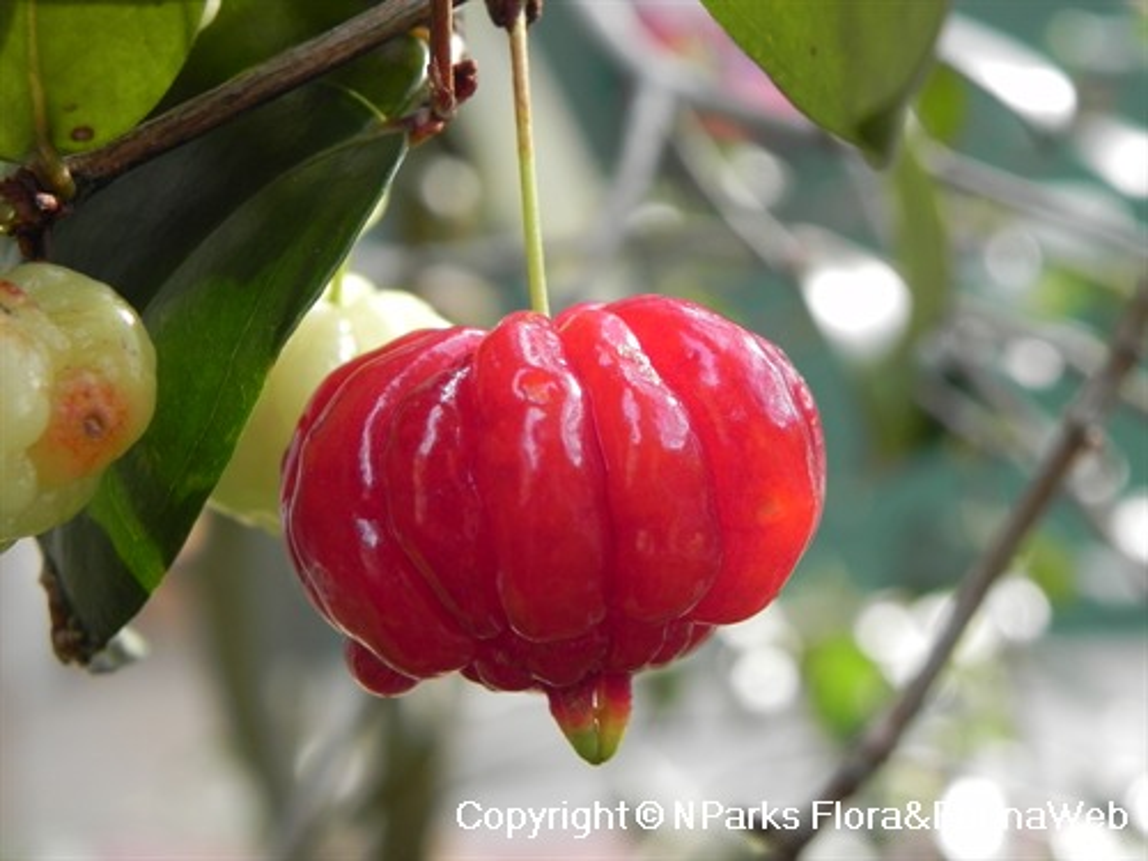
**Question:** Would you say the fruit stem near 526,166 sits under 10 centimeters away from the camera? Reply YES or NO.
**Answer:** NO

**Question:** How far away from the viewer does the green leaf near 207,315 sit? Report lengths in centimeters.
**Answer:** 15.0 centimeters

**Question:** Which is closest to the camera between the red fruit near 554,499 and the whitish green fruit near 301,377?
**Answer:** the red fruit

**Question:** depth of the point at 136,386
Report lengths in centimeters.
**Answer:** 14.1 centimeters

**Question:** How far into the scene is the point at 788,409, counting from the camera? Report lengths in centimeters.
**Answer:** 15.1 centimeters

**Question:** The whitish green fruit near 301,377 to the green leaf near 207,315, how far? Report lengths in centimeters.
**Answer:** 1.7 centimeters

